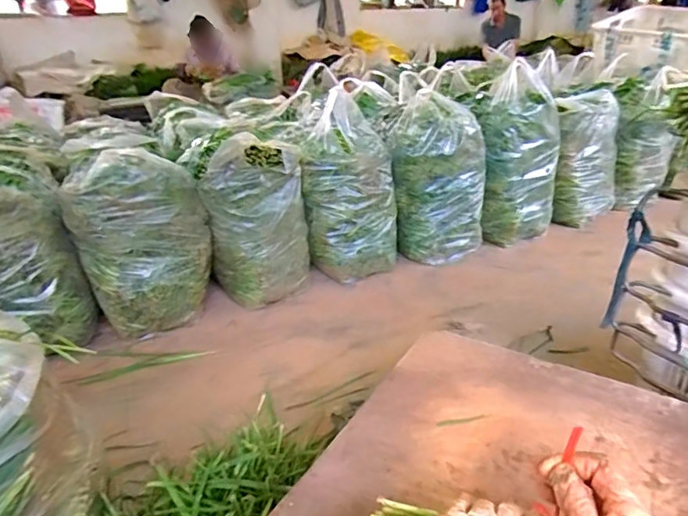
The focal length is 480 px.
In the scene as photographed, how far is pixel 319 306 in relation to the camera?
149.6cm

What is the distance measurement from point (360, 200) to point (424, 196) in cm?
23.1

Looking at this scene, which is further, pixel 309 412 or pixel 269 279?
pixel 269 279

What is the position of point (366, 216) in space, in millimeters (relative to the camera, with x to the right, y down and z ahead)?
(71, -132, 1536)

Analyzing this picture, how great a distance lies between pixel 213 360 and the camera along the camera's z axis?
1.294 metres

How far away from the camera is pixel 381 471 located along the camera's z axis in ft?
1.695

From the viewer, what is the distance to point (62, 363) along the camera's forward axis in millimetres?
1248

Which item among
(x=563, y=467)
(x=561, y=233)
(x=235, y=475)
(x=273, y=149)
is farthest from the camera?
(x=561, y=233)

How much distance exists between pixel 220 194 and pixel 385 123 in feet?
2.096

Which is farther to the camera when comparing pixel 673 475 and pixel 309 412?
pixel 309 412

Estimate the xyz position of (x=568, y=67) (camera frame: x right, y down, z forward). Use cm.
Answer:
(101.4, -85.9, 216.0)

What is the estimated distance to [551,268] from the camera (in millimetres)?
1635

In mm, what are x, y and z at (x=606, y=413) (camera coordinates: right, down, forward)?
(317, 187, 579)

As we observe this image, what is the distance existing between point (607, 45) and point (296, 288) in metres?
2.110

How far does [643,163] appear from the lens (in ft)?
6.207

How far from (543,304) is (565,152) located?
67.9 centimetres

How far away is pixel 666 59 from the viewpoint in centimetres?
223.8

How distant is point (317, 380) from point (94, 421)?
0.538 meters

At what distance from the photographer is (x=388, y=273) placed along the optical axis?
1648 millimetres

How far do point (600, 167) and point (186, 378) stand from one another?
167.2 centimetres

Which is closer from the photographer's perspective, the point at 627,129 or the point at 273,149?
the point at 273,149

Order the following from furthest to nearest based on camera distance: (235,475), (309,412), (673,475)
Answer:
(309,412) > (235,475) > (673,475)

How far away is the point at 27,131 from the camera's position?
1776mm
